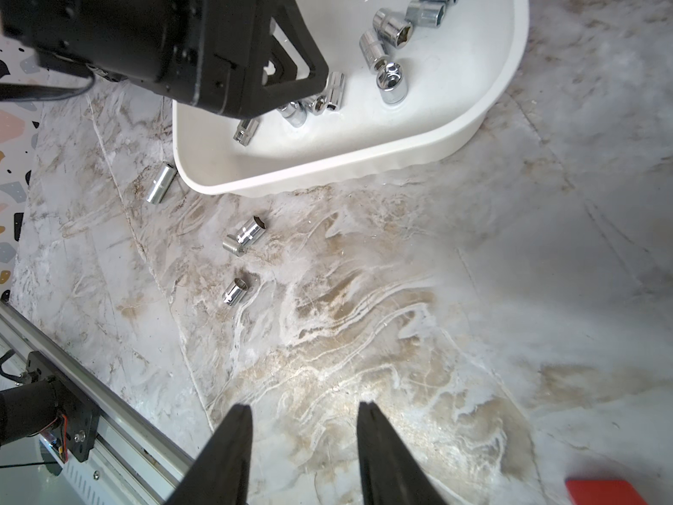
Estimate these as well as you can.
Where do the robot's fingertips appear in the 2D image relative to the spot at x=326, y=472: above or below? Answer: Above.
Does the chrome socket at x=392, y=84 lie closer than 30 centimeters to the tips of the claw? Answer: Yes.
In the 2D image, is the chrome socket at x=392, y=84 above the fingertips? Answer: Yes.
